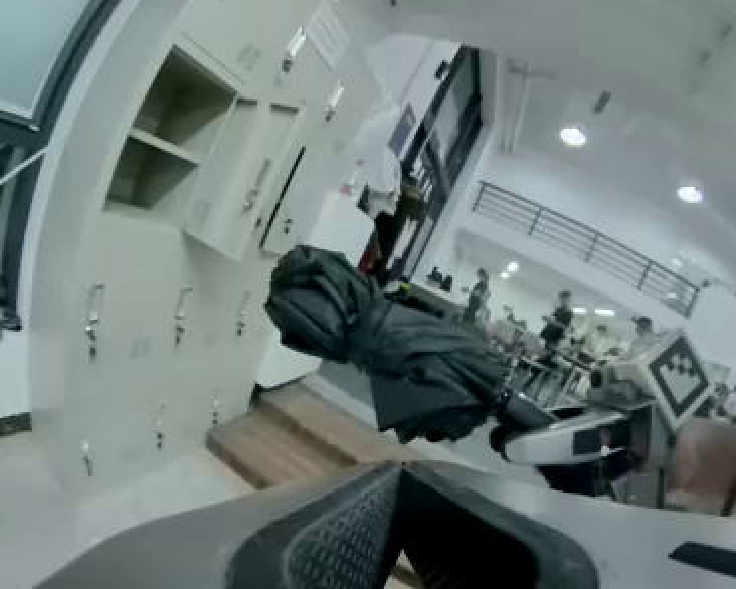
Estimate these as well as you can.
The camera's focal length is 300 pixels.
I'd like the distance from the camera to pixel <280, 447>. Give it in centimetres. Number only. 134
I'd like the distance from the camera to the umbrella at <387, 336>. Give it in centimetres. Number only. 23
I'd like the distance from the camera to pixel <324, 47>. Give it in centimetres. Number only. 91
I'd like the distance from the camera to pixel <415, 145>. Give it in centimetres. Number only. 338
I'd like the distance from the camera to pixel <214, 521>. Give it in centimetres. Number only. 6
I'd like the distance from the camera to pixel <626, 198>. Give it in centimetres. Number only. 496
